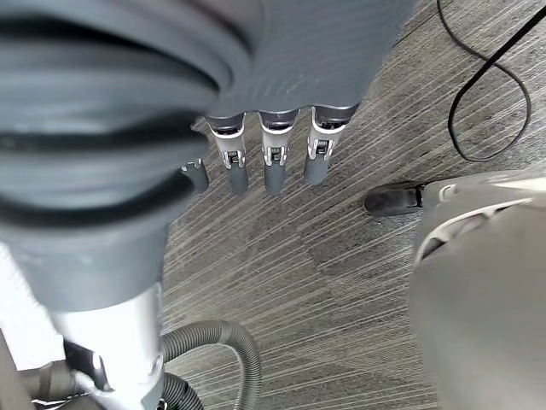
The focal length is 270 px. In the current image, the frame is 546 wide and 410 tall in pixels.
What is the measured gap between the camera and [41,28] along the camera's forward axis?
0.109 feet

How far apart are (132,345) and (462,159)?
2.010 feet

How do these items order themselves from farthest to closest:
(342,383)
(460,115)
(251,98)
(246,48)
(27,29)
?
(342,383), (460,115), (251,98), (246,48), (27,29)

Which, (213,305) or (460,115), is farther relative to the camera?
(213,305)

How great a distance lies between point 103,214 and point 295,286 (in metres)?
0.646

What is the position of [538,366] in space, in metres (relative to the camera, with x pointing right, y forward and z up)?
(0.111, 0.104, -0.058)

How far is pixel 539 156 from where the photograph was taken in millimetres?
462

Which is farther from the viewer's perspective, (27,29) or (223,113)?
(223,113)

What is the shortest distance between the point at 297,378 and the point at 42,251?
0.769 meters

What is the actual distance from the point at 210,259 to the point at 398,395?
0.551m

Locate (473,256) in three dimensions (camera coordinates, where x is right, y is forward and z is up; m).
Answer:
(0.134, 0.169, -0.023)

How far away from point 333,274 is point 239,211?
28.0 centimetres

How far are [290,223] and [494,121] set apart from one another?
0.426m

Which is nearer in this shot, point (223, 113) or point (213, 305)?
point (223, 113)

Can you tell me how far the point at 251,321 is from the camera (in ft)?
2.376

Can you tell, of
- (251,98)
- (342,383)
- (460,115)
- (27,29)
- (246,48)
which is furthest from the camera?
(342,383)

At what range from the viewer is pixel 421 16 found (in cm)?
49.3

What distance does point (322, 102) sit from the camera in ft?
0.290

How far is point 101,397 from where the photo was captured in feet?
0.211

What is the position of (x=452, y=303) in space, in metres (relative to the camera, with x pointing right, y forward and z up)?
(0.115, 0.160, -0.050)

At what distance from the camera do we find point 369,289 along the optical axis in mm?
597

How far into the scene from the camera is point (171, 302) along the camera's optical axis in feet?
2.727

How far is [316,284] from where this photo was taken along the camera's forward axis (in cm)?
64.1
